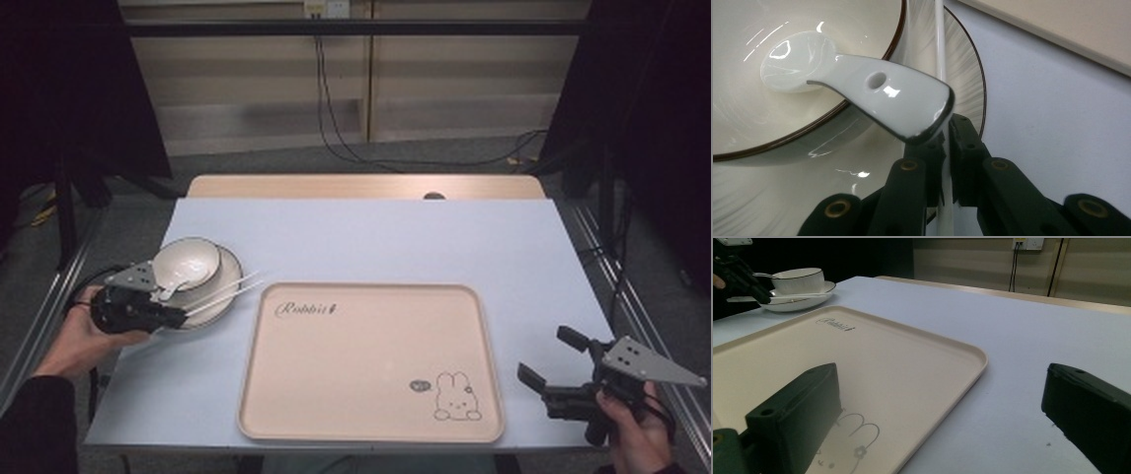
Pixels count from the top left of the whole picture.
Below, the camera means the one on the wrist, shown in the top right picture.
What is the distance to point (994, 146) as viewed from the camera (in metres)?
0.135

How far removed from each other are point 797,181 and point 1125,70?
0.227 meters

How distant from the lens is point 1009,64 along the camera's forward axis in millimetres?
157

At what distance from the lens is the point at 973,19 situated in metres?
0.172

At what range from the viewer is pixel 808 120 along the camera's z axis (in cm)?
12.6

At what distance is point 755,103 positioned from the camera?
4.61 inches

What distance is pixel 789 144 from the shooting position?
6.6 cm

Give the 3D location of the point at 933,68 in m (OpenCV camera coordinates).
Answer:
(0.008, -0.033, 0.143)

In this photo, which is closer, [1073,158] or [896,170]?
[896,170]

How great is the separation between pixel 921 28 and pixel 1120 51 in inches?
5.83

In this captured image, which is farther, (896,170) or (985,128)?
(985,128)

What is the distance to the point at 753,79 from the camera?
0.118m

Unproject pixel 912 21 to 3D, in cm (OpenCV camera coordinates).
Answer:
(-0.6, -6.8, 14.9)

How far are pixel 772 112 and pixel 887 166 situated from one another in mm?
72

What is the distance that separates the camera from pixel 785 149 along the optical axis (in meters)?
0.067

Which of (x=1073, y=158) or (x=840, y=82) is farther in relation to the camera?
(x=1073, y=158)

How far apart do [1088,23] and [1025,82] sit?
77mm
